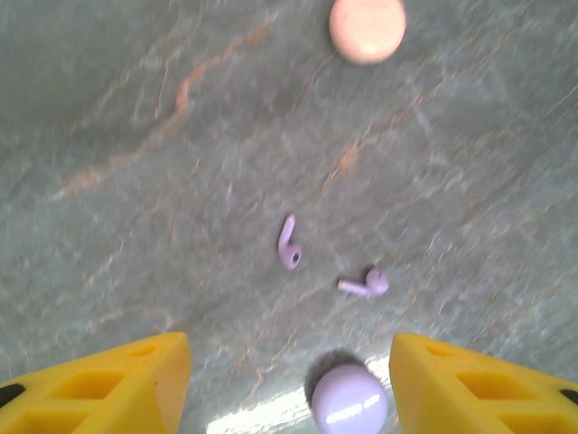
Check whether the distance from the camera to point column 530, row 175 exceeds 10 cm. Yes.
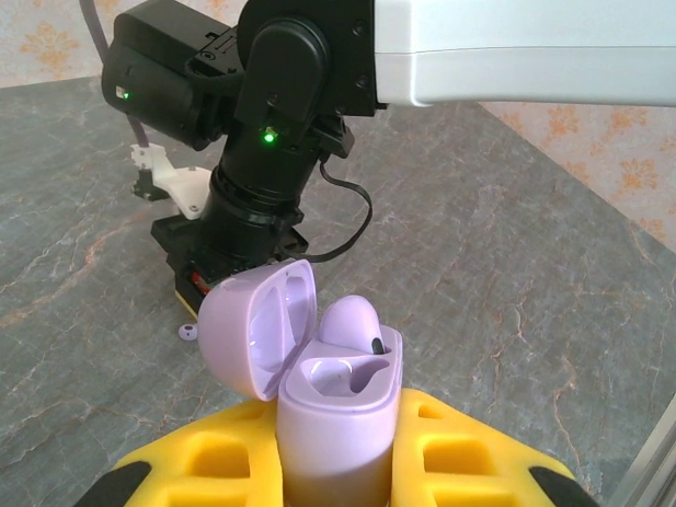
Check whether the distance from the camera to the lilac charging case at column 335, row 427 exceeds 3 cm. Yes.
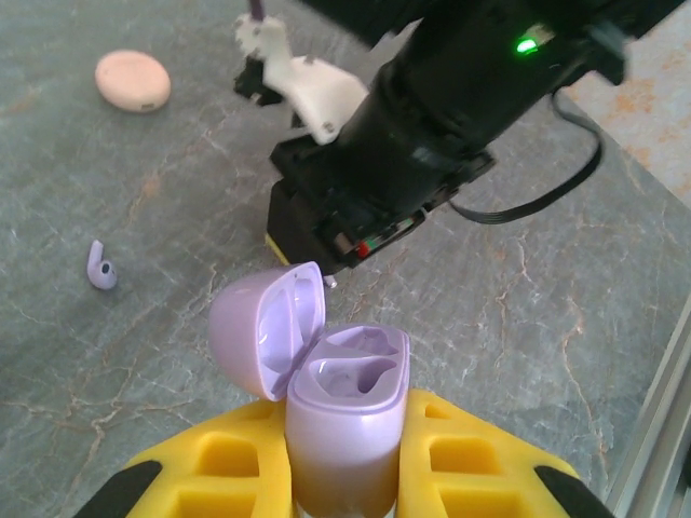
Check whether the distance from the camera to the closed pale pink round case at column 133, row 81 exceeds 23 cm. Yes.
